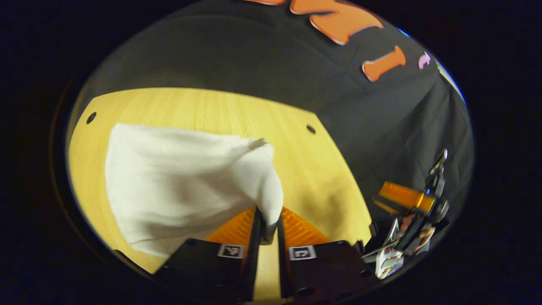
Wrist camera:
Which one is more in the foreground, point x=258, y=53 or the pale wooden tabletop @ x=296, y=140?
point x=258, y=53
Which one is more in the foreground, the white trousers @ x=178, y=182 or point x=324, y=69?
white trousers @ x=178, y=182
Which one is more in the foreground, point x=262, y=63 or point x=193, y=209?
point x=193, y=209
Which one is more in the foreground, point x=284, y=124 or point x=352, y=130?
point x=284, y=124
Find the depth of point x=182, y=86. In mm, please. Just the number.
322
